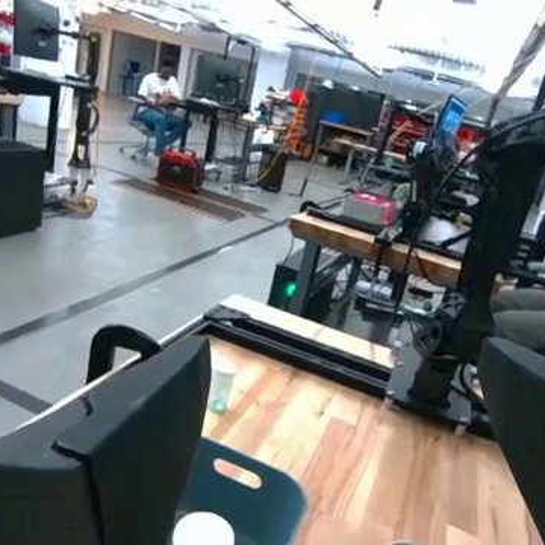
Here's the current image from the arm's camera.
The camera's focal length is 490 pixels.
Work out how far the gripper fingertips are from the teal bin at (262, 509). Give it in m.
0.381 meters.
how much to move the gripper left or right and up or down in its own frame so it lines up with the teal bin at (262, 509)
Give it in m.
Left: 0.054 meters / down: 0.289 meters.
